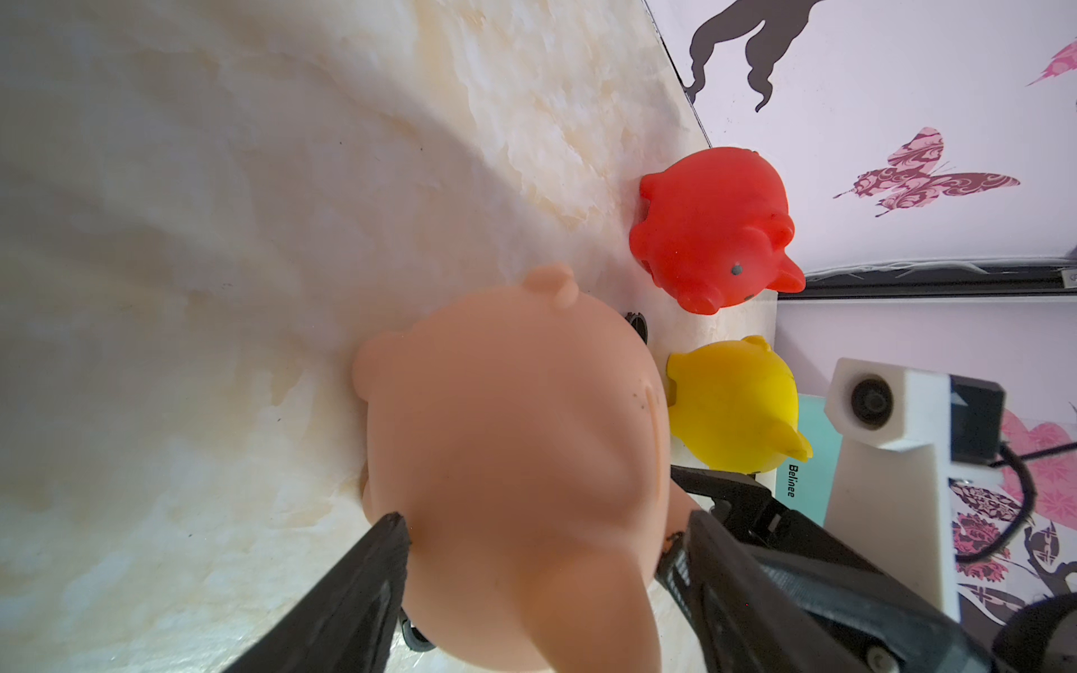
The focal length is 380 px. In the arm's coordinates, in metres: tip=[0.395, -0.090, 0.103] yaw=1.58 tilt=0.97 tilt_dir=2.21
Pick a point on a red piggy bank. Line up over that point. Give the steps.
Red piggy bank: at (710, 227)
Where the gripper would land: (378, 462)
Offset right in the picture ≈ 0.194 m
Offset up in the picture ≈ 0.116 m
Picture right, in the arm's axes = (cos(yaw), sin(yaw)) = (cos(1.58), sin(1.58)) = (-0.009, 1.000)
Picture up, in the arm's axes = (-sin(yaw), cos(yaw)) = (-1.000, -0.009)
Move = offset right · picture right + offset up · picture up = 0.194 · (-0.009, 1.000) + 0.116 · (-1.000, -0.009) = (-0.118, 0.193) m
Goal = tip + move = (0.395, -0.090) + (-0.118, 0.193) = (0.277, 0.103) m
Distance to move = √((-0.118)² + 0.193²) = 0.226 m
Lined up already (within 0.02 m)? 0.226 ≥ 0.02, so no
